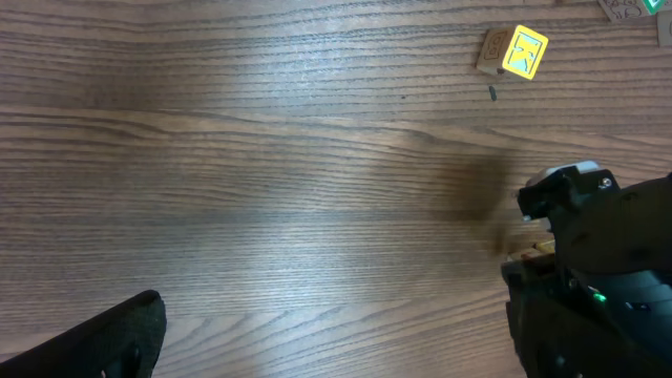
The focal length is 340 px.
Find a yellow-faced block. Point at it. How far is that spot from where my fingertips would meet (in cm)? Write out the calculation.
Where the fingertips would meet: at (333, 310), depth ≈ 9.5 cm
Yellow-faced block: at (515, 46), depth ≈ 23.4 cm
Forward = object depth − fingertip depth = 23.4 − 9.5 = 13.9 cm
Right of the fingertips ≈ 12.4 cm
Down from the fingertips ≈ -13.3 cm
Distance = √(forward² + right² + down²) = √(13.9² + 12.4² + (-13.3)²) = 22.9 cm
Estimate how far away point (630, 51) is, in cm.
29.7
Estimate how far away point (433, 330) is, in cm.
34.2
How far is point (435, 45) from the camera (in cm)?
25.0
